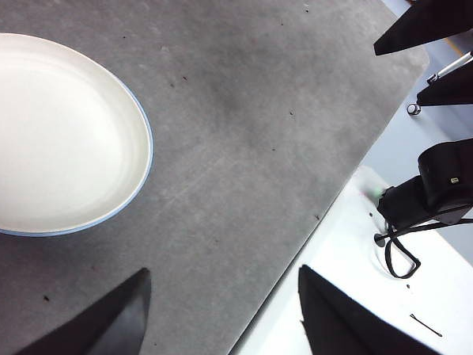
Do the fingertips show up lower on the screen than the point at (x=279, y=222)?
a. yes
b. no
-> a
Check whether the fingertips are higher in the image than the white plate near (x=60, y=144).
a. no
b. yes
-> a
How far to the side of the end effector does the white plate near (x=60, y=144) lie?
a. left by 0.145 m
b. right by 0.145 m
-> a
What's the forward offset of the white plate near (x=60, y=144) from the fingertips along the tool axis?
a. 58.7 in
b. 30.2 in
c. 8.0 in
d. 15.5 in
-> c
